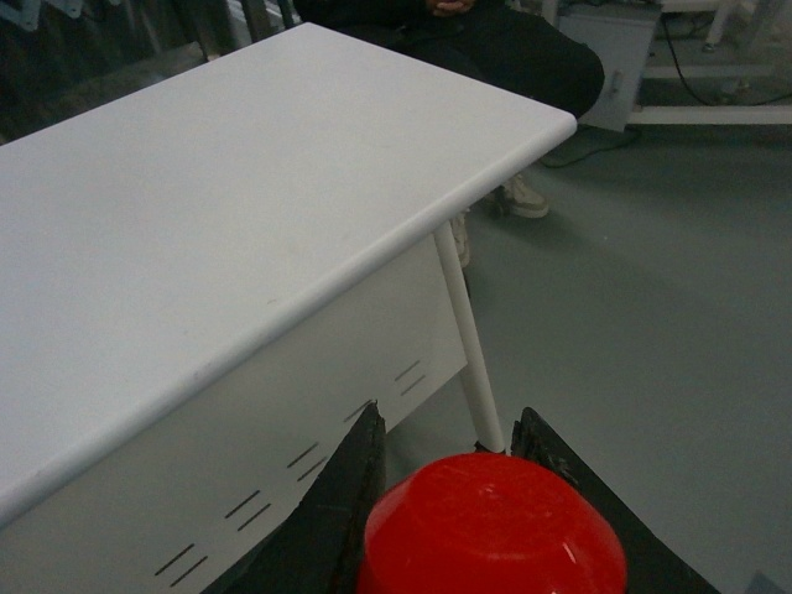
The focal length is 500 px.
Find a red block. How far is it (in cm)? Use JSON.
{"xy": [489, 527], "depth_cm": 6.1}
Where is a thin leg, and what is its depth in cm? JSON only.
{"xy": [469, 347], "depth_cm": 81.5}
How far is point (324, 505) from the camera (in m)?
0.07
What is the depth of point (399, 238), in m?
0.41
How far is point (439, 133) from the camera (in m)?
0.51
